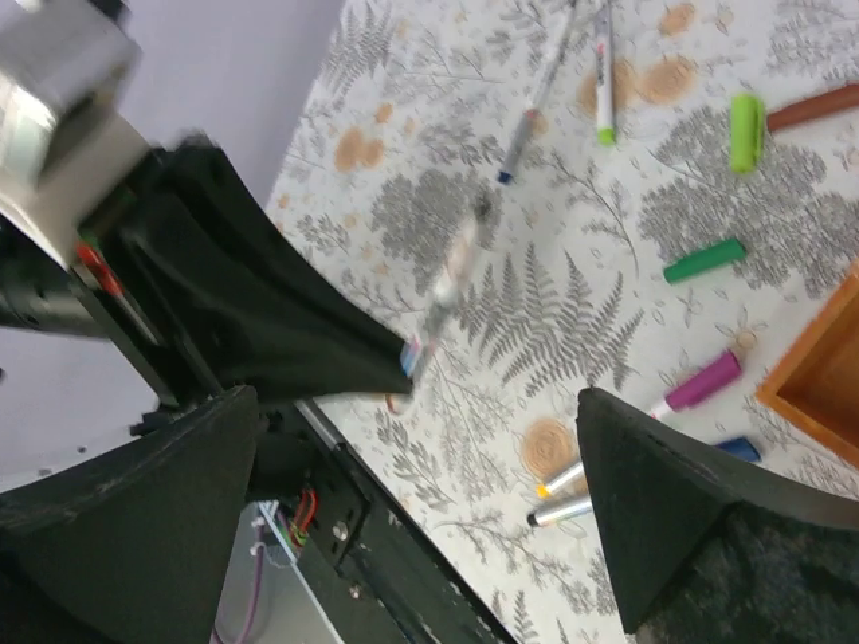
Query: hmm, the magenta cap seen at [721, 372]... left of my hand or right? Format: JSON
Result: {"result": "right"}
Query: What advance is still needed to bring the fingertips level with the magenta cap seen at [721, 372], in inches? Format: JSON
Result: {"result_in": 4}
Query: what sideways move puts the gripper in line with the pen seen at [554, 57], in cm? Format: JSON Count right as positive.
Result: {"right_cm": 10}
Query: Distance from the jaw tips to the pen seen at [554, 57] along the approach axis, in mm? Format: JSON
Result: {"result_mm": 333}
